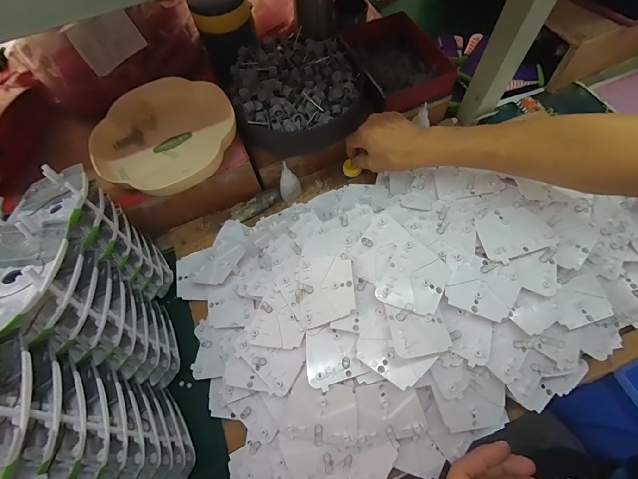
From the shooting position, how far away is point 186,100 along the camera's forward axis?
19.62 inches

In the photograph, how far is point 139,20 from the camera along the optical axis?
476mm

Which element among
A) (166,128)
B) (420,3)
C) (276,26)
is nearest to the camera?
(166,128)

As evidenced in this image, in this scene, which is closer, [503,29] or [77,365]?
[77,365]

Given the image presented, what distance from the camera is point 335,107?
0.48 m

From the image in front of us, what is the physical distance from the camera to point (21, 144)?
46.0cm

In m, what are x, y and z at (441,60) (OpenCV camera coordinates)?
(0.202, -0.294, 0.521)

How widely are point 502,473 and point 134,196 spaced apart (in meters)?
0.53

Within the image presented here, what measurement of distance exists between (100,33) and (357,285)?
1.658 feet

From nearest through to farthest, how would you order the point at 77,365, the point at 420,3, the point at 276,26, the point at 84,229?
the point at 77,365 → the point at 84,229 → the point at 276,26 → the point at 420,3

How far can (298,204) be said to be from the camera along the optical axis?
515mm

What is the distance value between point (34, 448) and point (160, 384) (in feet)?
0.58

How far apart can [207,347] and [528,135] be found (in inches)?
17.75

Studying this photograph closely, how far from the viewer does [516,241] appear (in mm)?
364

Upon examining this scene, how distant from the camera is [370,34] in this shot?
1.837ft

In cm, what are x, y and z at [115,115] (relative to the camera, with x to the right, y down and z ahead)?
(-30.7, -18.7, 47.8)

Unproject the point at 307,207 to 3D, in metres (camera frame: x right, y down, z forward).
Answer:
(-0.019, -0.051, 0.502)

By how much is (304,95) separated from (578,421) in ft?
2.35

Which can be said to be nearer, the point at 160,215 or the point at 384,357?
the point at 384,357

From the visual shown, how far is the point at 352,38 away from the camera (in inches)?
21.86

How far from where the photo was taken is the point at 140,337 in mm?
362

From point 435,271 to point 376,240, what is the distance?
7.5 centimetres

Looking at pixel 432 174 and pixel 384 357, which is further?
pixel 432 174
